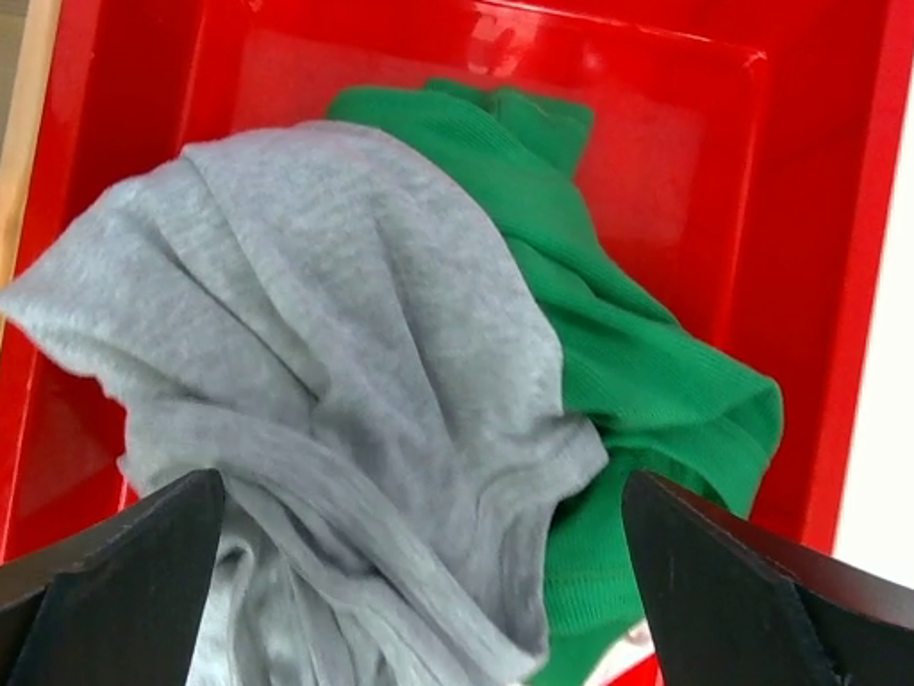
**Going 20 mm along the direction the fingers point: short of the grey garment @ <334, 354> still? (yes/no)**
yes

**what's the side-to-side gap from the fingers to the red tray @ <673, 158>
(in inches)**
4.4 in right

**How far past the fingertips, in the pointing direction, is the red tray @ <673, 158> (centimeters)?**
20.2 cm

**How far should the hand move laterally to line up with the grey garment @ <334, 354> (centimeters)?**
2.2 cm left

